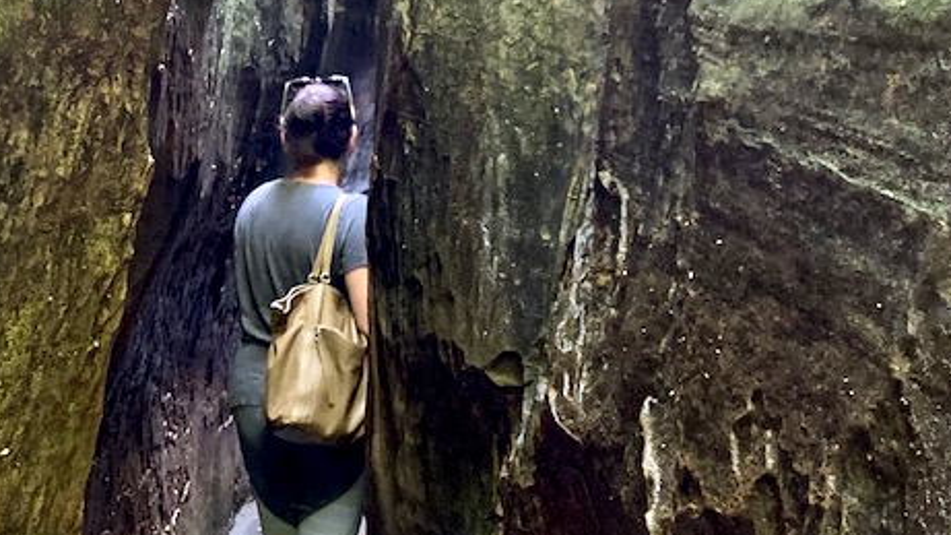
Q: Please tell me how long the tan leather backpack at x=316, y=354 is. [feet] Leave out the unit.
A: 1.8
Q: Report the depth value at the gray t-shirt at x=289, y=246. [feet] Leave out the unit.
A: 15.1
